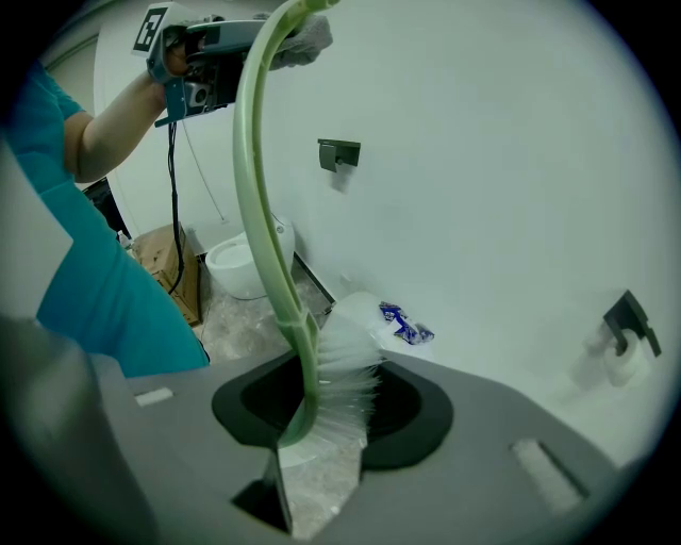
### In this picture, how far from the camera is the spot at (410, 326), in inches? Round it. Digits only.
17

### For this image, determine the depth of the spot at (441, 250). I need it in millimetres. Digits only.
467

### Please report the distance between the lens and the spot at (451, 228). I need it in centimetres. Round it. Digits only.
42

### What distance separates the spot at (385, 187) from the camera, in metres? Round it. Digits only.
0.55

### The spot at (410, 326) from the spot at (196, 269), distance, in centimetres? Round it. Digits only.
184

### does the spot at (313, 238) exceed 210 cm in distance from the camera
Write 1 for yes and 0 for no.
0

